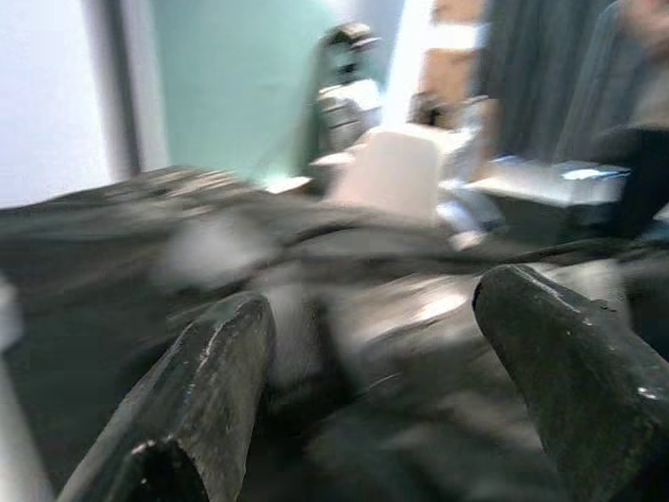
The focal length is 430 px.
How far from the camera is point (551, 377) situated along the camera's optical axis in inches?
2.89

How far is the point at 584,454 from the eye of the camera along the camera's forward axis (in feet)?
0.213

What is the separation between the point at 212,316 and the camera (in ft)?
0.266

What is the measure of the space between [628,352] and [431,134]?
0.865 m

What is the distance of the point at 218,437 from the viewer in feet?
0.214

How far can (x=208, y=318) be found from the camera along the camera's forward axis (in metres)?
0.081

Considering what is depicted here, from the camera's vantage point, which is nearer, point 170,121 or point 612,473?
point 612,473

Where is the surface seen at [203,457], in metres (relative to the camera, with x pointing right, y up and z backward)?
(-0.019, -0.029, -0.061)

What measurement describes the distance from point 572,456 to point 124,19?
3.243ft

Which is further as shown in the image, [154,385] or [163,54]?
[163,54]

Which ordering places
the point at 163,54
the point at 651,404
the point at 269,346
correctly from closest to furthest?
the point at 651,404 → the point at 269,346 → the point at 163,54

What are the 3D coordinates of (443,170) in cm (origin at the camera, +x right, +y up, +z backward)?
(22.0, 16.3, -86.7)

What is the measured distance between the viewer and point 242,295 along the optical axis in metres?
0.095

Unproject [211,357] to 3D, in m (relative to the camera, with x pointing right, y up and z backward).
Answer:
(-0.020, -0.017, -0.070)

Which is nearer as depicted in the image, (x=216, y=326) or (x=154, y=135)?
(x=216, y=326)

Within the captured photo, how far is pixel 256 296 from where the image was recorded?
0.316ft

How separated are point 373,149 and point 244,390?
34.08 inches

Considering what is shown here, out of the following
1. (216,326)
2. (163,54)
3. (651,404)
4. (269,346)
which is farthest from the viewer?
(163,54)

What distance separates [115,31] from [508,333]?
37.33 inches

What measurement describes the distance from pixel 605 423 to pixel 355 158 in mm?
878

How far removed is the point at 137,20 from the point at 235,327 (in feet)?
3.158

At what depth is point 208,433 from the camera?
0.063 m

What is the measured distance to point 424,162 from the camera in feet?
2.863
